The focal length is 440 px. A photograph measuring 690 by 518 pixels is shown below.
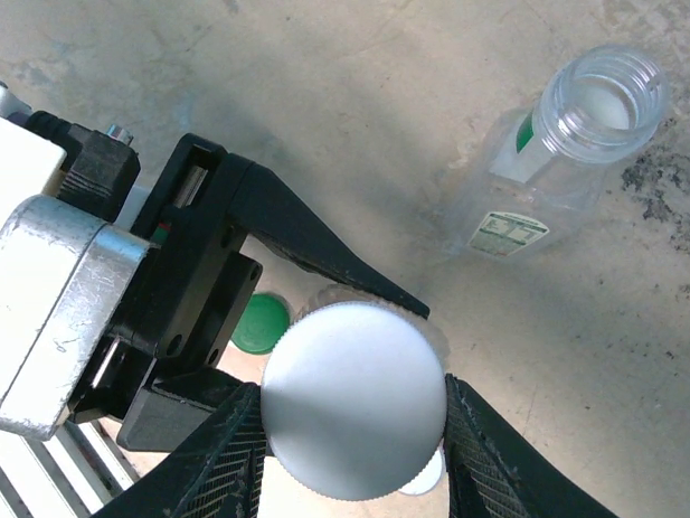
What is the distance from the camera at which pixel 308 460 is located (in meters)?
0.088

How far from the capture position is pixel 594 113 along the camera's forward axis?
6.22 inches

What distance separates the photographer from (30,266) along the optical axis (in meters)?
0.076

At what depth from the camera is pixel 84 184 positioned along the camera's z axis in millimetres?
87

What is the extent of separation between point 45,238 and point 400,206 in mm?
253

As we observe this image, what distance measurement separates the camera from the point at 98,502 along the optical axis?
0.281 meters

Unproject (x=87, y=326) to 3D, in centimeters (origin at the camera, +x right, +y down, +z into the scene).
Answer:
(-4.7, 1.2, 8.0)

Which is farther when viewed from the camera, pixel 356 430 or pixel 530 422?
pixel 530 422

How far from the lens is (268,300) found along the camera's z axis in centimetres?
29.5

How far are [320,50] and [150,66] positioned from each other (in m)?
0.135

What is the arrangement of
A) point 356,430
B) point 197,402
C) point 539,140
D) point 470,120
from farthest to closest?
point 470,120, point 539,140, point 197,402, point 356,430

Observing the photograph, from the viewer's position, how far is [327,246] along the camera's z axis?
14.9cm

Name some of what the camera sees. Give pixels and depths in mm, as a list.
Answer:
- white cap [352,397]: 88 mm

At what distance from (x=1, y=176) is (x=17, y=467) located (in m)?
0.298

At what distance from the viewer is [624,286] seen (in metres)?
0.292

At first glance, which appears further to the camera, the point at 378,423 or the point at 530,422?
the point at 530,422

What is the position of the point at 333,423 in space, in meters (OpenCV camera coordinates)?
(-0.002, 0.033, 0.088)

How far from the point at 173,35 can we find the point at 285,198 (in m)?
0.281
